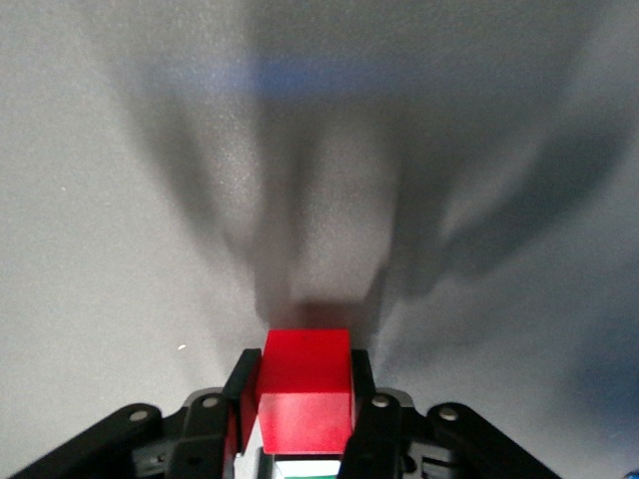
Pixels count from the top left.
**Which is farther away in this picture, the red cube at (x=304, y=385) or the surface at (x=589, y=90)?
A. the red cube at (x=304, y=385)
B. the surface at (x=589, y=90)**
A

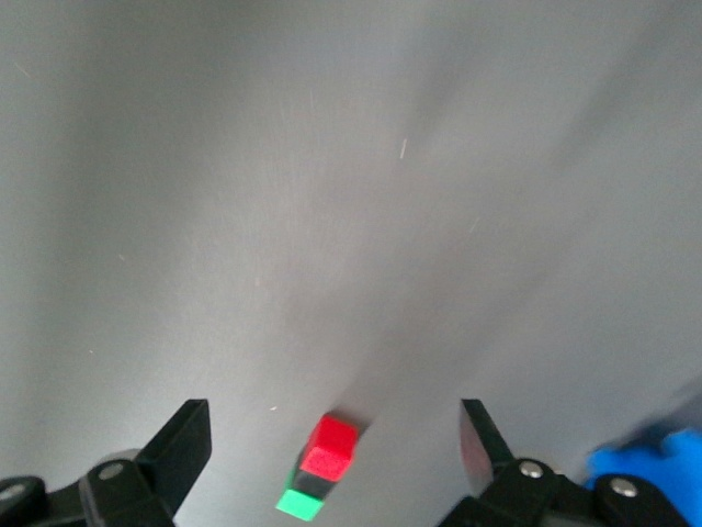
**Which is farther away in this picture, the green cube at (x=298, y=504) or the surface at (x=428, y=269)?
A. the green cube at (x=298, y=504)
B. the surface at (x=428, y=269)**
A

